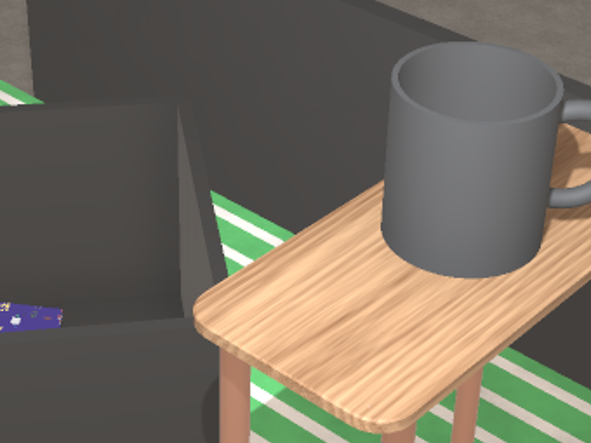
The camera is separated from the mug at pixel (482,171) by 660 mm.
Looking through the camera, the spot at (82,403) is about 845 mm away.
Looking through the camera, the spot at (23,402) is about 837 mm away.
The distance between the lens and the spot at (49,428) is 851 mm.
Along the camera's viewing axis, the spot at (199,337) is 832 mm out.
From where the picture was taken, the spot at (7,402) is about 835 mm away.
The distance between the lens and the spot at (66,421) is 850 mm.
